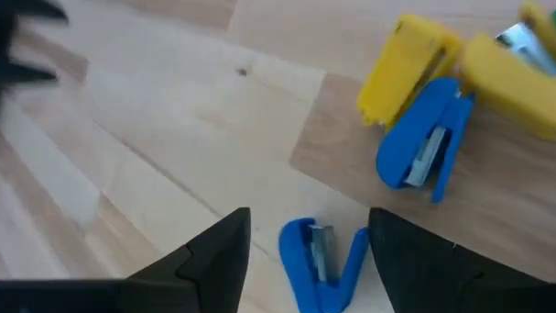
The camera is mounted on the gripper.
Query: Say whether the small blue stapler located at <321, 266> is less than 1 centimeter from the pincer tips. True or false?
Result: False
